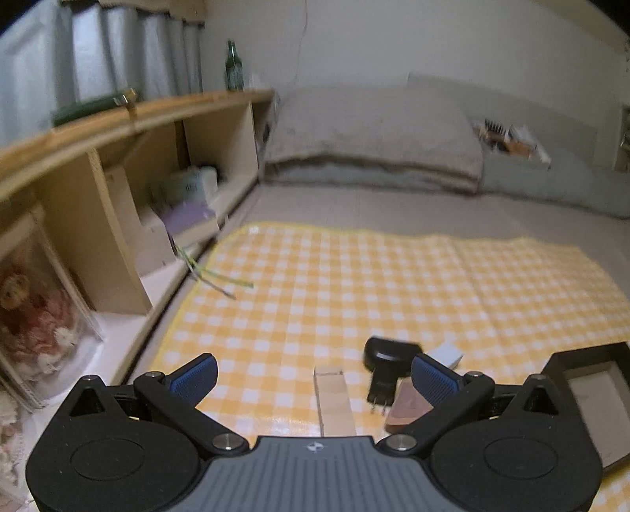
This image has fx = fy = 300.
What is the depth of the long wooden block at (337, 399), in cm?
32.6
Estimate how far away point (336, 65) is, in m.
0.956
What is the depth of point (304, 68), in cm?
97.3
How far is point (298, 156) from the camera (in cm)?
82.6
